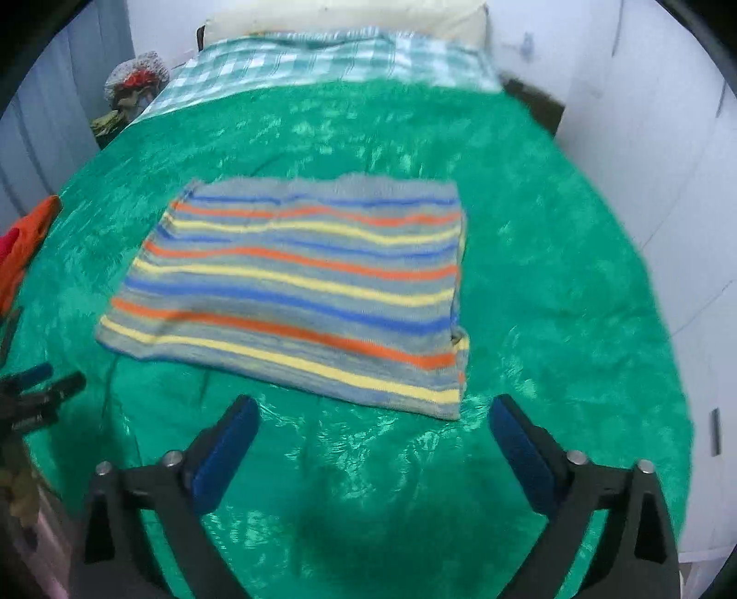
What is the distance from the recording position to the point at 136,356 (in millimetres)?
206

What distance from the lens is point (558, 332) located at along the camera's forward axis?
8.72 inches

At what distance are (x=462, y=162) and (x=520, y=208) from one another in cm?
12.5

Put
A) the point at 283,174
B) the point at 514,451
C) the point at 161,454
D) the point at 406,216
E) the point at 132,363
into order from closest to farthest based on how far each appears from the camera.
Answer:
the point at 514,451
the point at 161,454
the point at 132,363
the point at 406,216
the point at 283,174

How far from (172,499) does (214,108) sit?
1.09 meters

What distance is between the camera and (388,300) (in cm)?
24.2

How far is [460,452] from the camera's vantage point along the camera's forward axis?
178 mm

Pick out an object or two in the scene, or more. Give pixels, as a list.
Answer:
- pillow (349, 18)

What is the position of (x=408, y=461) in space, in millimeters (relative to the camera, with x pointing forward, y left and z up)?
(177, -25, -99)

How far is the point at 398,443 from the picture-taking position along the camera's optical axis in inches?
7.25

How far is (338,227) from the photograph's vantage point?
28.9 centimetres

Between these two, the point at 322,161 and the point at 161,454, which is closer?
the point at 161,454

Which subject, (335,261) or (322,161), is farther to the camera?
(322,161)

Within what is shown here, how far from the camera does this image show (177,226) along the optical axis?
0.30 metres

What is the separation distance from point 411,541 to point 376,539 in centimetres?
2.4

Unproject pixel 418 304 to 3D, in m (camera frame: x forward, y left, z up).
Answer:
(0.239, -0.040, 0.010)

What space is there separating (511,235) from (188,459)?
1.097 ft

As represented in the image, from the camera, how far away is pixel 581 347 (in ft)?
0.69
